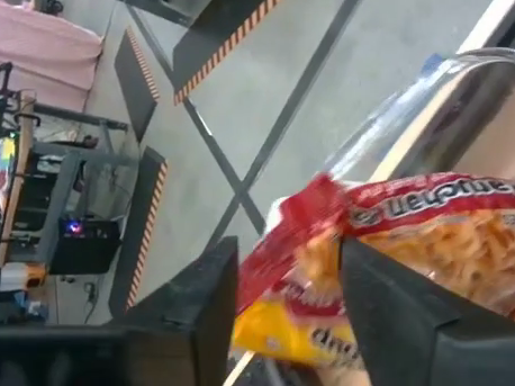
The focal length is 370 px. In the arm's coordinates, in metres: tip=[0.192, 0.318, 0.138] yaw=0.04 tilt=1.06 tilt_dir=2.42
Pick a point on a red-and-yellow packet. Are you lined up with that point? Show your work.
Red-and-yellow packet: pixel (433, 241)
Spot straight below the gripper: (320, 254)
Gap right in the image ≈ 0.019 m
Gap up in the image ≈ 0.005 m
Image right, in the arm's axes = (cos(yaw), sin(yaw)) = (cos(0.04), sin(0.04)) = (0.999, 0.040)
Image up, in the arm's axes = (-sin(yaw), cos(yaw)) = (-0.040, 0.999)
Move = gap right * image right + gap up * image up = 0.019 * (0.999, 0.040) + 0.005 * (-0.040, 0.999) = (0.019, 0.006) m
Target = tip + move = (0.192, 0.318) + (0.019, 0.006) = (0.211, 0.324) m
Length of the move = sqrt(0.019^2 + 0.006^2) = 0.01992 m
Lined up (within 0.02 m)? 0.01992 < 0.02, so yes
